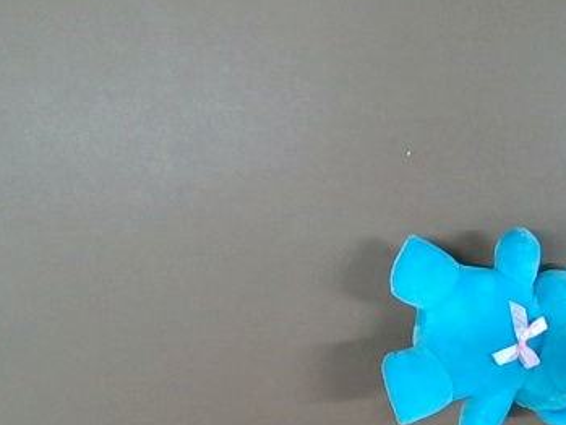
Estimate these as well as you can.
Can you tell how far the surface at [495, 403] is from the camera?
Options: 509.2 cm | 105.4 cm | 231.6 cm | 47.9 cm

47.9 cm

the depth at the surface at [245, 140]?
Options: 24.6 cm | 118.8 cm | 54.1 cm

54.1 cm

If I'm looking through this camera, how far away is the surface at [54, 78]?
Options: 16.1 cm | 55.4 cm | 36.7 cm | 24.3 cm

55.4 cm

